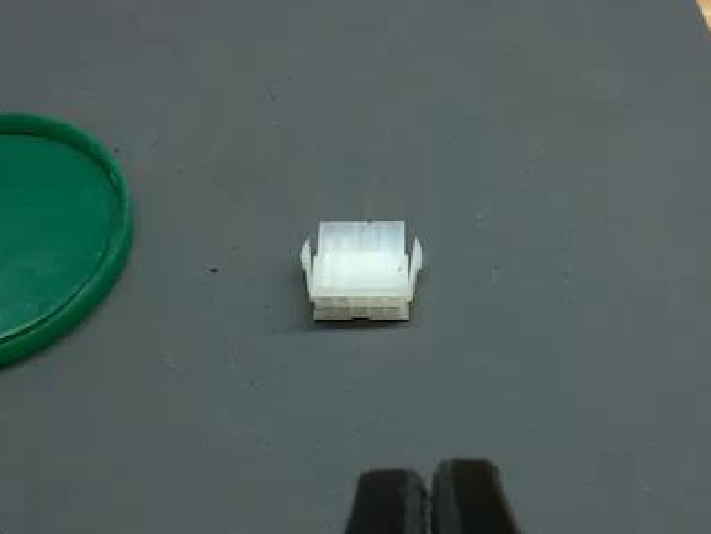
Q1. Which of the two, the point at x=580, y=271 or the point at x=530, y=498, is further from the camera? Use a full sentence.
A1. Of the point at x=580, y=271 and the point at x=530, y=498, the more distant from the viewpoint is the point at x=580, y=271.

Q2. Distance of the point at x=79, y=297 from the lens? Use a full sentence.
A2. The point at x=79, y=297 is at a depth of 0.289 m.

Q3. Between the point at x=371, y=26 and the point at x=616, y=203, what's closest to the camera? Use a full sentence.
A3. Of the point at x=616, y=203 and the point at x=371, y=26, the one nearer the lens is the point at x=616, y=203.

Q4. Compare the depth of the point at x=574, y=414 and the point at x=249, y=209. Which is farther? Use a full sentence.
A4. Between the point at x=574, y=414 and the point at x=249, y=209, the object deeper in the scene is the point at x=249, y=209.

